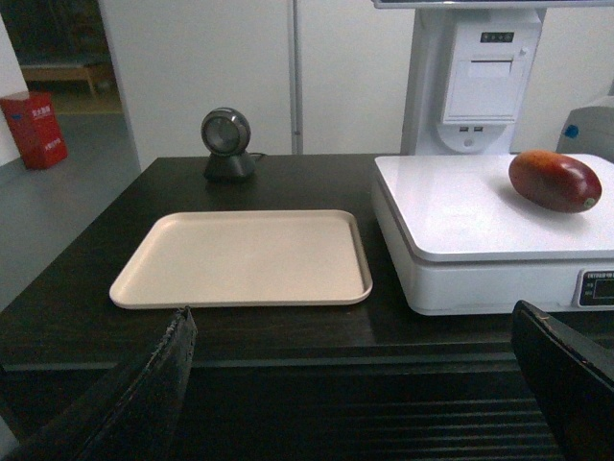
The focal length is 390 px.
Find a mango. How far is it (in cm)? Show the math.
Position in the image: (555, 181)
Opposite edges: (547, 209), (563, 154)
Span in pixels = √((563 - 547)² + (209 - 154)²) = 57 px
Physical span ≈ 6.1 cm
Depth = focal length × physical span / span in pixels = 390 × 6.1 / 57 = 41.7 cm
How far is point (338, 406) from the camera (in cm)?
40.6
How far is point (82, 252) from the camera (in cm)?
53.2
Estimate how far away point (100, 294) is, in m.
0.451
